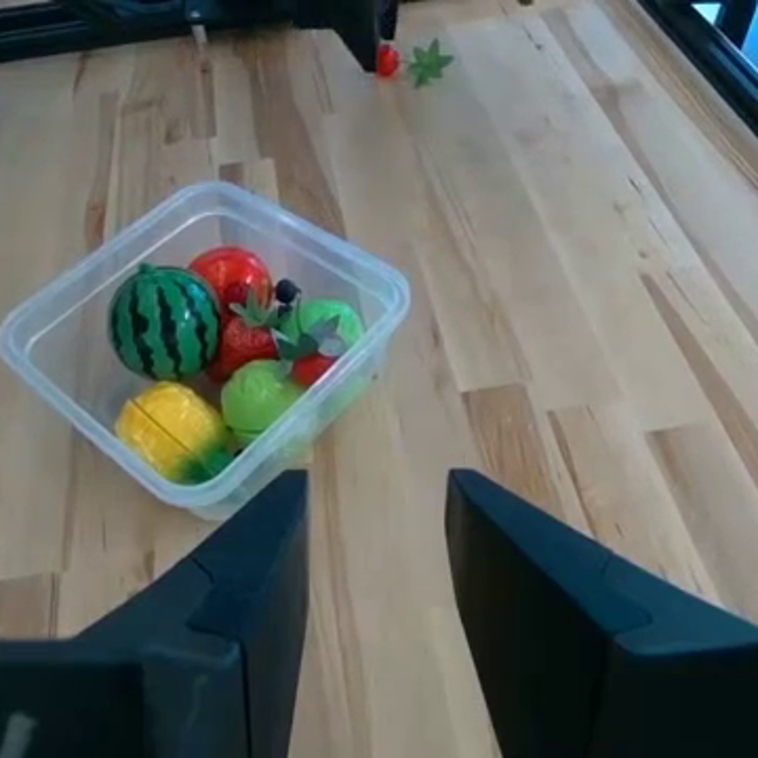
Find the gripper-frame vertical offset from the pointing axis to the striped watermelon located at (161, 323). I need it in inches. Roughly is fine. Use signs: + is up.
-2
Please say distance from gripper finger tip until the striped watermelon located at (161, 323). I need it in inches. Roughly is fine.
11
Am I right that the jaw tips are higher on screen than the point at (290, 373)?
no
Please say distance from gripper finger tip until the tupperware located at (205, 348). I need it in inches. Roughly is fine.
11
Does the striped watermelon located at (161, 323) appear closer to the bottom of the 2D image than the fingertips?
no
